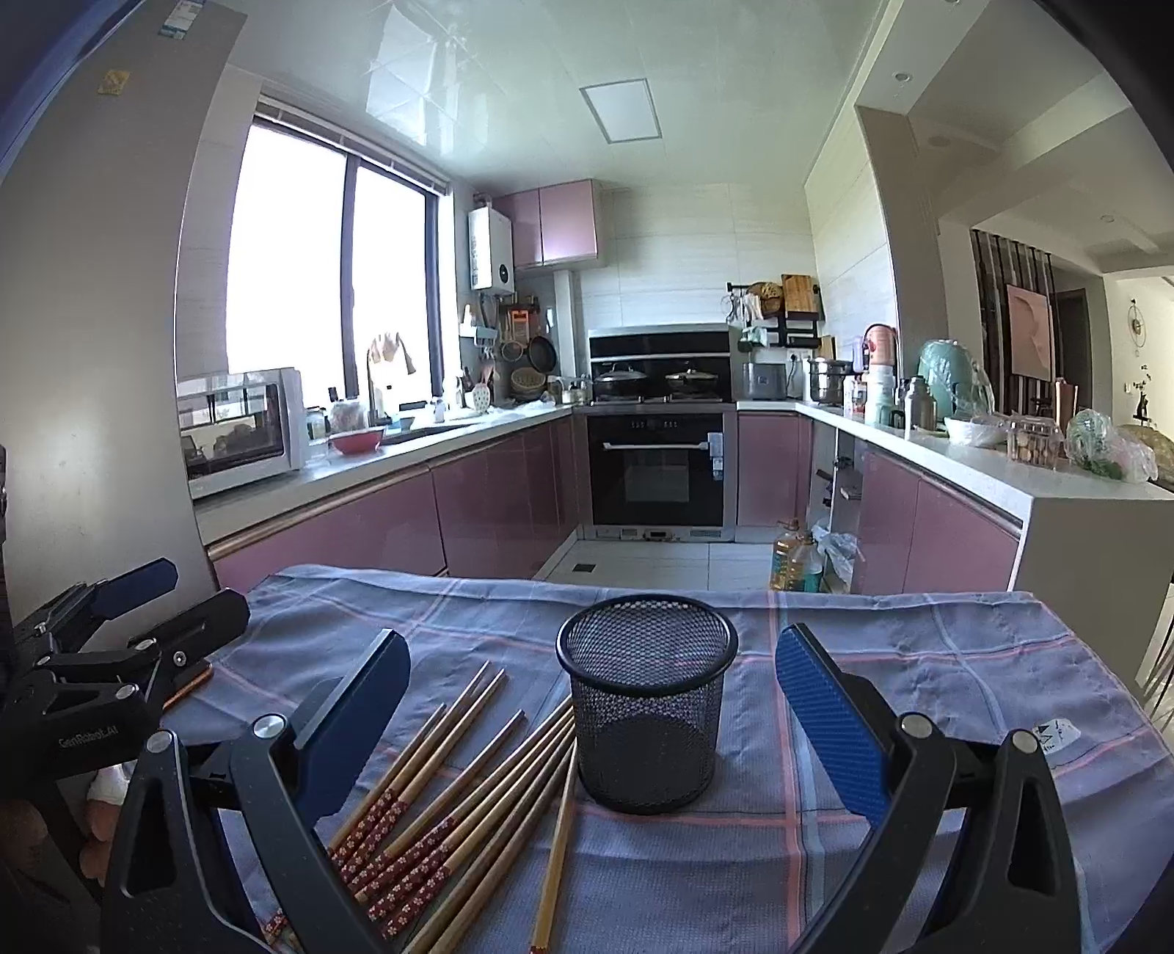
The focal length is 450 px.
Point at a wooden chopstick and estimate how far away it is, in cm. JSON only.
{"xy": [556, 859], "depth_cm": 17.1}
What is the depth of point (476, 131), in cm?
158.7
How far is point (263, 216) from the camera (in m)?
1.05
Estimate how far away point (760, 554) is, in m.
2.27
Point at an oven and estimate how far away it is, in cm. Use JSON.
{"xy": [662, 481], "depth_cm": 247.5}
